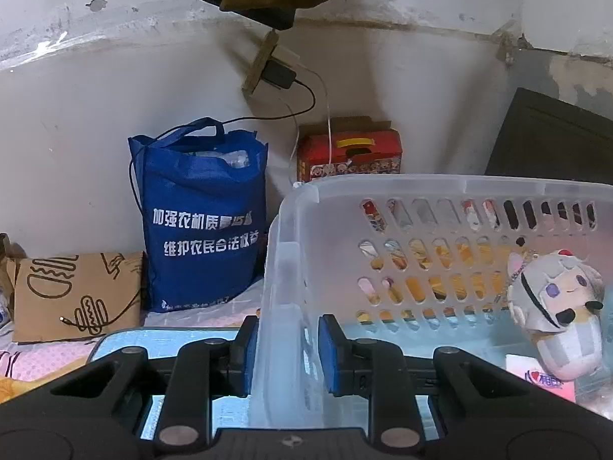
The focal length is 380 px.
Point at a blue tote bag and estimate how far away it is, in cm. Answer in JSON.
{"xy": [202, 219], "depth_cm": 68.9}
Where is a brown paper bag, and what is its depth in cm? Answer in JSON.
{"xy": [77, 297], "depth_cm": 71.7}
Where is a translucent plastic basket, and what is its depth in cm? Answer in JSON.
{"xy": [454, 187], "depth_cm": 21.7}
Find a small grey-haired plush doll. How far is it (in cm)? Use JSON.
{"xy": [554, 310], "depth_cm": 18.3}
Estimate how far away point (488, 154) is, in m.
1.110
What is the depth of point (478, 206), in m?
0.221
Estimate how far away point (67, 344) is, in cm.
62.9
